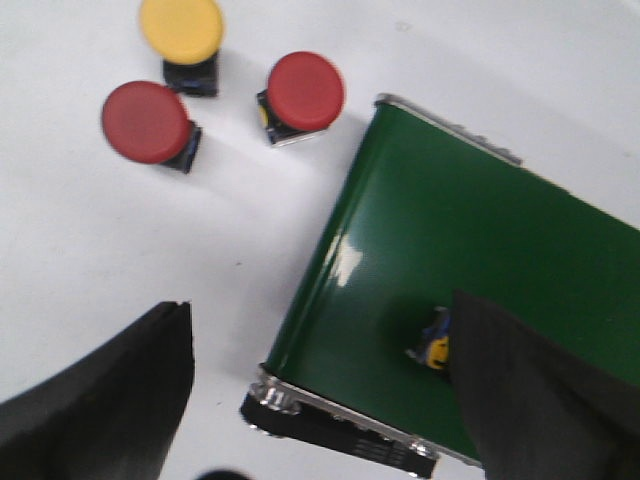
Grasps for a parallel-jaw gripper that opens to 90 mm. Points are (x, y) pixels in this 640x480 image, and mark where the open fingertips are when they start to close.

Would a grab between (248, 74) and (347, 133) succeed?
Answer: Yes

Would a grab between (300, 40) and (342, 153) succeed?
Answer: Yes

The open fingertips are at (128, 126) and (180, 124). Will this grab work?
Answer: No

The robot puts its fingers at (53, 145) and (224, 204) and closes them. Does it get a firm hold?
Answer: No

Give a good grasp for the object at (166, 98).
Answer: [[106, 169], [201, 98]]

